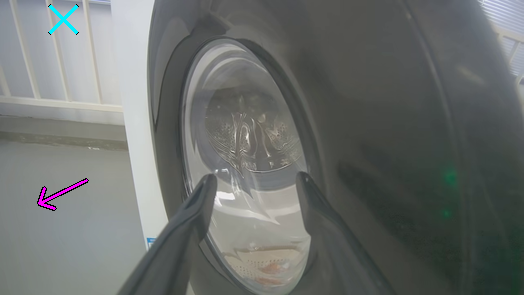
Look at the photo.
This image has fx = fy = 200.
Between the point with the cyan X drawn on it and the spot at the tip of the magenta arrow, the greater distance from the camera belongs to the point with the cyan X drawn on it.
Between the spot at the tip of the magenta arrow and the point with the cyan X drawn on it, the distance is 0.823 meters.
